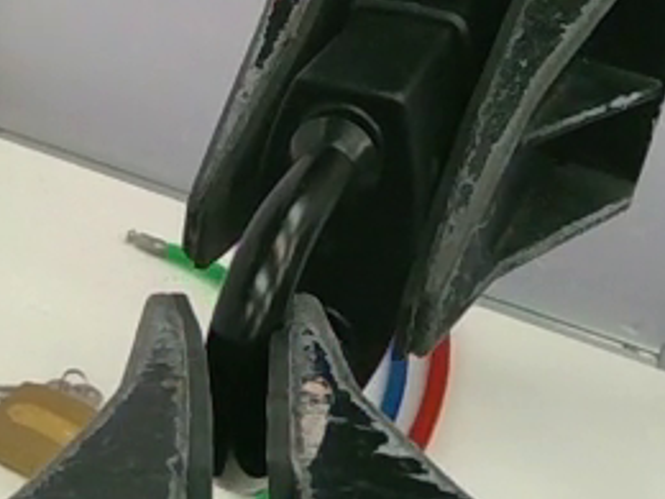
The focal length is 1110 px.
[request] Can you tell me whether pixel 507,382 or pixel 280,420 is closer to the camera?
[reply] pixel 280,420
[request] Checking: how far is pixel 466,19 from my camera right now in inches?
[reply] 7.0
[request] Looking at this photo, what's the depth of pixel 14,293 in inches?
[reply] 27.8
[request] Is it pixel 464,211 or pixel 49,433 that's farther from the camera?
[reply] pixel 49,433
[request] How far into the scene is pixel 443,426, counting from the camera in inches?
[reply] 26.5
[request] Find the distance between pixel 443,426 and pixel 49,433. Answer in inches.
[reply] 9.1
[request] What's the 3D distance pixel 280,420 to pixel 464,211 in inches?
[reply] 2.8
